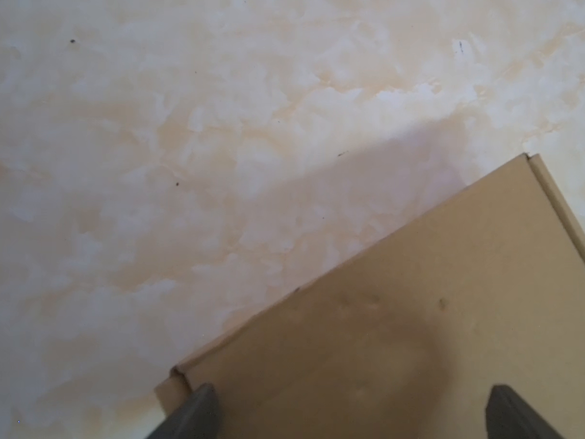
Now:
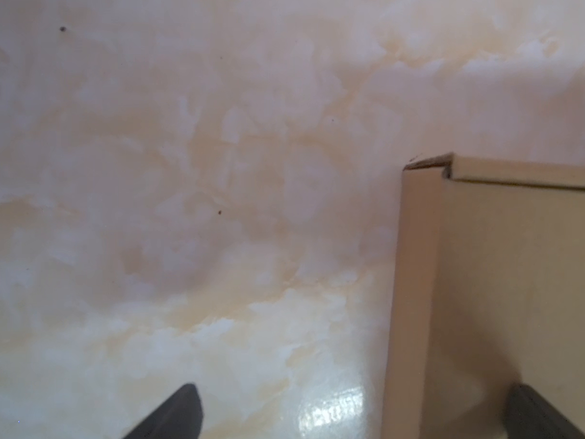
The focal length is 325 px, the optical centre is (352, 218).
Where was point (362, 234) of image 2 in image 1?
[299, 210]
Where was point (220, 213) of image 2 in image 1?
[177, 184]
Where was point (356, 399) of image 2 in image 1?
hidden
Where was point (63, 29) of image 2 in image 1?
[72, 41]
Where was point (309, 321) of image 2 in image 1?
[247, 284]
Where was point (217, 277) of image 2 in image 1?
[166, 240]
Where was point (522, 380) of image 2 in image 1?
moved
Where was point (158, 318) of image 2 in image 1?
[103, 276]
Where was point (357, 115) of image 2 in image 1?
[298, 119]
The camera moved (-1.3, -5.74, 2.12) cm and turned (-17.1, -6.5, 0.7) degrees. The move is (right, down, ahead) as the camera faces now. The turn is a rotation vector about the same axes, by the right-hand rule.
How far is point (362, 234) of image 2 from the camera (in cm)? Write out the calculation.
Same point in image 1: (299, 210)
Lens distortion: small
Without the rotation = (299, 210) rotated by (17.1, 6.5, -0.7) degrees = (334, 110)
Shift in y = 110 - 234 = -124 px
Pixels from centre = 110 - 218 = -108 px
Depth = (focal length * move down - pixels from centre * move ahead) / shift = (325 * (-5.74) - (-108) * 2.12) / (-124) = (-1865.5 - (-228.96)) / (-124) = -1636.54 / (-124) = 13.2 cm
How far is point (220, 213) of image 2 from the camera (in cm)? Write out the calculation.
Same point in image 1: (177, 184)
Lens distortion: small
Without the rotation = (177, 184) rotated by (17.1, 6.5, -0.7) degrees = (210, 86)
Shift in y = 86 - 213 = -127 px
Pixels from centre = 86 - 218 = -132 px
Depth = (focal length * move down - pixels from centre * move ahead) / shift = (325 * (-5.74) - (-132) * 2.12) / (-127) = (-1865.5 - (-279.84)) / (-127) = -1585.66 / (-127) = 12.5 cm
